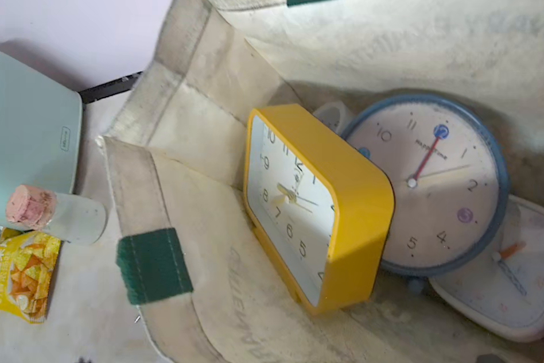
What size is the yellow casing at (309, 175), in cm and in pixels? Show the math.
Actual size ≈ 15.2 cm
Edges: (283, 105), (358, 302)
Size in pixels = √((358 − 283)² + (302 − 105)²) = 211 px
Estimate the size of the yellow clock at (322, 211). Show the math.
Actual size ≈ 15.1 cm
Edges: (290, 104), (351, 303)
Size in pixels = √((351 − 290)² + (303 − 104)²) = 208 px
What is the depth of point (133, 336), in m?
0.48
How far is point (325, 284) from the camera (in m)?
0.26
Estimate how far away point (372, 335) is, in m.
0.28
